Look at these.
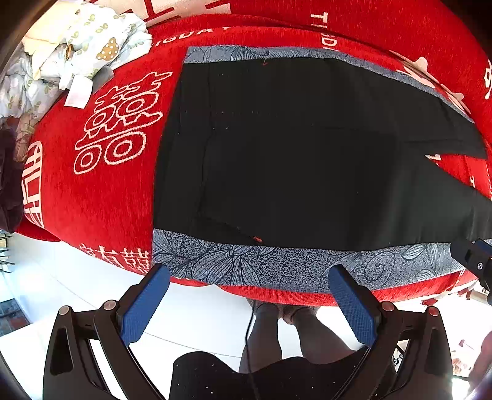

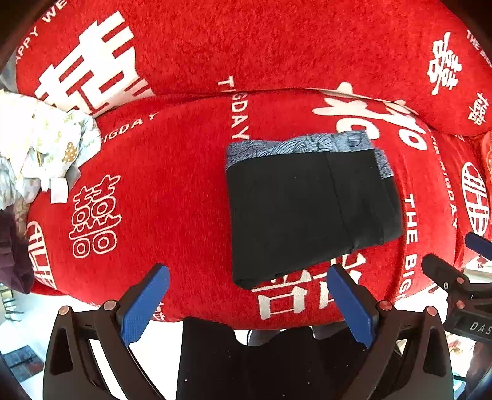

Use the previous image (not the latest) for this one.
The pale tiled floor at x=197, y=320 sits 88cm from the camera.
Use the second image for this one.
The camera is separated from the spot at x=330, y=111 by 36cm.
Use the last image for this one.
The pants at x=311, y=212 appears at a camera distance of 25cm.
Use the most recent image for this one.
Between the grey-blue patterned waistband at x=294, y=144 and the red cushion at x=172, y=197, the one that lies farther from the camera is the red cushion.
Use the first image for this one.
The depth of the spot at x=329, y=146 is 24cm.
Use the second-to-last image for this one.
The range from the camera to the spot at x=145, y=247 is 28cm.
